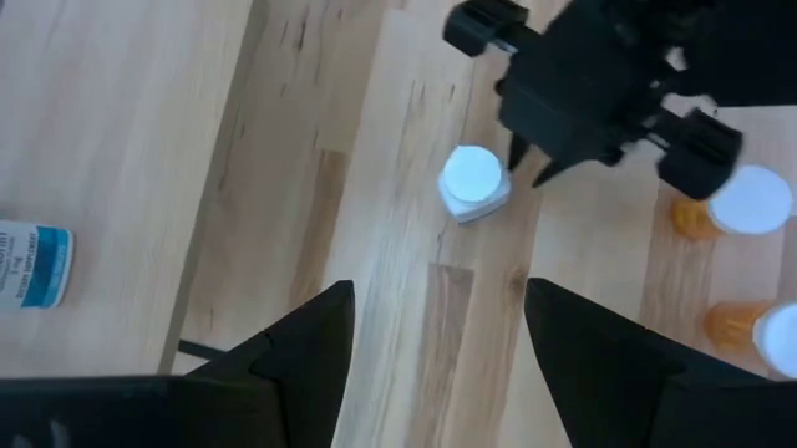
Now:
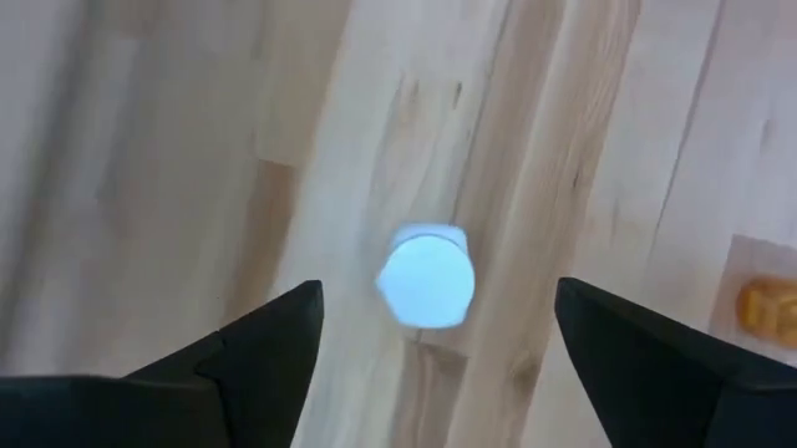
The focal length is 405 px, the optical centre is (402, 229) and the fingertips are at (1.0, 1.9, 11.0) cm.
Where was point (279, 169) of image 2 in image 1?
[334, 155]
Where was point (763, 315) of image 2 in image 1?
[685, 214]
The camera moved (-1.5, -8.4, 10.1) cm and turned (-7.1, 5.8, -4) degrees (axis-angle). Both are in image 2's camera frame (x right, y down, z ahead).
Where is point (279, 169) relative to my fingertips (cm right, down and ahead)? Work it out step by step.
Same point in image 1: (334, 155)
Lens distortion: small
With the camera's turn undone = (334, 155) rotated by (7.1, -5.8, 4) degrees = (296, 93)
Shift in y = 93 - 169 = -76 px
Pixels from centre = 93 - 229 = -136 px
Depth = (focal length * move down - pixels from centre * move ahead) / shift = (405 * (-8.4) - (-136) * 10.1) / (-76) = (-3402 - (-1373.6)) / (-76) = -2028.4 / (-76) = 26.7 cm
Right of the camera = (x - centre x) * depth / focal length = (279 - 402) * 26.7 / 405 = -8.1 cm
Down from the camera = (y - centre y) * depth / focal length = (169 - 229) * 26.7 / 405 = -4.0 cm
Offset = (right, down, depth) - fingertips = (-8.1, -4.0, 26.7) - (1.0, 1.9, 11.0) = (-9.1, -5.9, 15.7) cm
Would the fingertips close on that exact spot? no
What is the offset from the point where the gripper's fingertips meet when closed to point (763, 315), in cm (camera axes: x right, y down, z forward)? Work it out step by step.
Same point in image 1: (685, 214)
Lens distortion: small
With the camera's turn undone = (685, 214) rotated by (7.1, -5.8, 4) degrees = (632, 183)
Shift in y = 183 - 315 = -132 px
Pixels from centre = 183 - 229 = -46 px
Depth = (focal length * move down - pixels from centre * move ahead) / shift = (405 * (-8.4) - (-46) * 10.1) / (-132) = (-3402 - (-464.6)) / (-132) = -2937.4 / (-132) = 22.3 cm
Right of the camera ~ 20.2 cm
Down from the camera ~ 4.8 cm
Offset = (right, down, depth) - fingertips = (20.2, 4.8, 22.3) - (1.0, 1.9, 11.0) = (19.2, 2.9, 11.3) cm
Would the fingertips close on that exact spot? no
